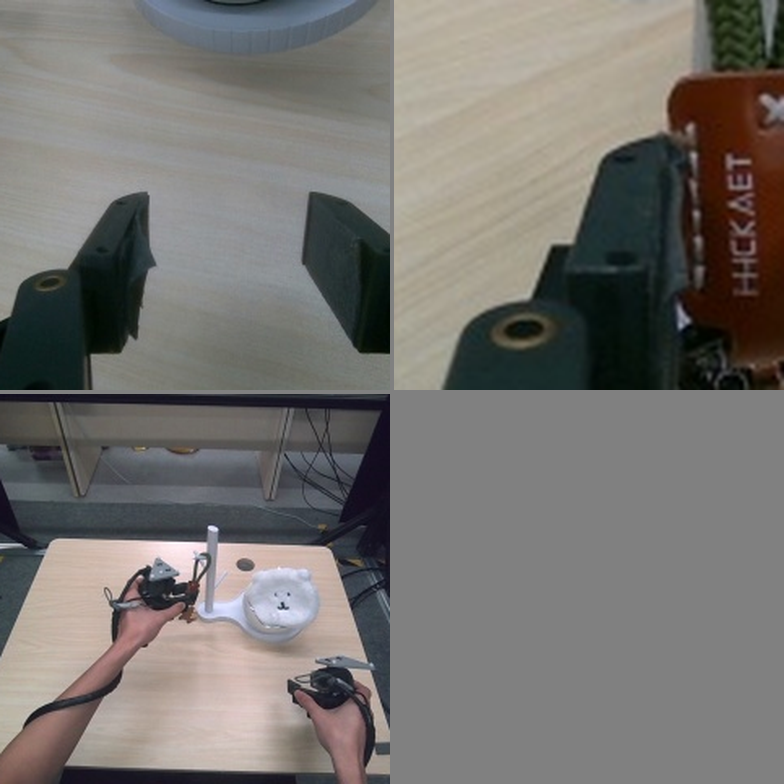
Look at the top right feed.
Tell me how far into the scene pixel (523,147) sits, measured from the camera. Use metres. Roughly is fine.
Looks like 0.29 metres.
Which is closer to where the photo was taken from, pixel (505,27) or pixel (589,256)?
Pixel (589,256) sits closer.
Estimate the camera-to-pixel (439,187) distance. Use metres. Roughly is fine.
That's 0.28 metres.
